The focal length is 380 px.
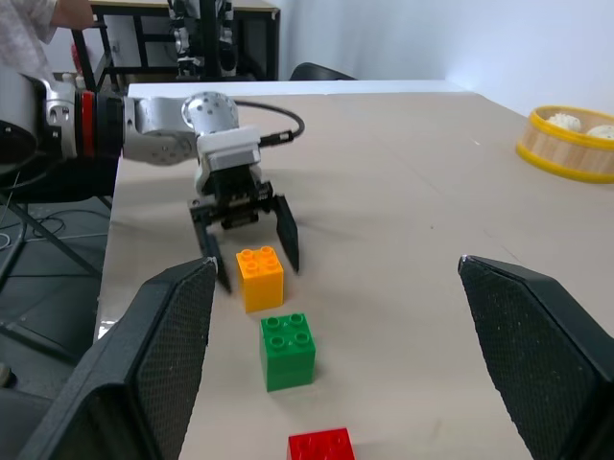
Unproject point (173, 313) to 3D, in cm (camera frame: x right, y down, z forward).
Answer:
(-2.4, 1.6, 7.1)

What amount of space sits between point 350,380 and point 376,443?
0.041m

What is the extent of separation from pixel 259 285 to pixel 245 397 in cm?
7.6

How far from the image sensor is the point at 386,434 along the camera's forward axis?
0.217m

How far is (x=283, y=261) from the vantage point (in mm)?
342

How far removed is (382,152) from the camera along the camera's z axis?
0.559m

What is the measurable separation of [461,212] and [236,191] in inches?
10.37

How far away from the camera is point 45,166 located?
32.2cm

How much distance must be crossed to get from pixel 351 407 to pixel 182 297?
190 millimetres

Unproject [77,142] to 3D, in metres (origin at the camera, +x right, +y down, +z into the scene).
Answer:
(-0.188, -0.071, 0.314)

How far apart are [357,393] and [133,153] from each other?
0.273m

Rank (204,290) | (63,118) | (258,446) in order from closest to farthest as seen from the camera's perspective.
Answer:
1. (204,290)
2. (258,446)
3. (63,118)

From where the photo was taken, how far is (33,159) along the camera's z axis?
302 millimetres

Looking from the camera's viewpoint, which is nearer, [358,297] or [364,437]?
[364,437]

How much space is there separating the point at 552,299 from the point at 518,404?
0.076ft

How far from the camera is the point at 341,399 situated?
235 mm

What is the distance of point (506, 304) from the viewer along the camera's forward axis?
0.266 feet

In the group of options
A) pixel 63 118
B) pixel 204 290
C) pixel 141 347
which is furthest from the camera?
pixel 63 118

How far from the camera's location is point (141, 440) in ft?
0.199

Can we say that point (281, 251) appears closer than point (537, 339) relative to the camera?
No

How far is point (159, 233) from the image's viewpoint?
0.366 meters

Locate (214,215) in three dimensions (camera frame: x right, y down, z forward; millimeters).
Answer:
(-77, -11, 332)

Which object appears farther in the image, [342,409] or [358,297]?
[358,297]
